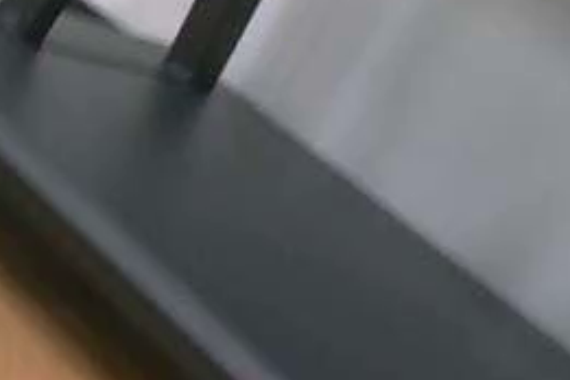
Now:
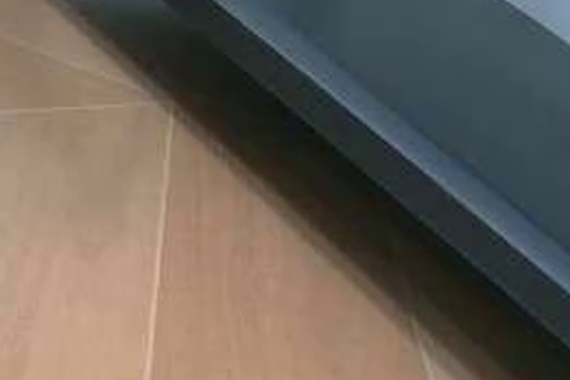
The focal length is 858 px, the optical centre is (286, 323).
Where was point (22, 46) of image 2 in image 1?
out of view
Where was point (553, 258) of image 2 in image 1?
out of view
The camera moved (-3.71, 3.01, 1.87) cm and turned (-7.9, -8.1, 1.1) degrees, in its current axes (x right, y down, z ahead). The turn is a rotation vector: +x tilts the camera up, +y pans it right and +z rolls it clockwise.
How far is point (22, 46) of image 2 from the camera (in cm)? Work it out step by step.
Match in image 1: out of view, so can't triangulate
Depth by eye: about 49.3 cm
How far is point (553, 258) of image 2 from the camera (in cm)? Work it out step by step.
Match in image 1: out of view, so can't triangulate
Depth by eye: about 37.2 cm
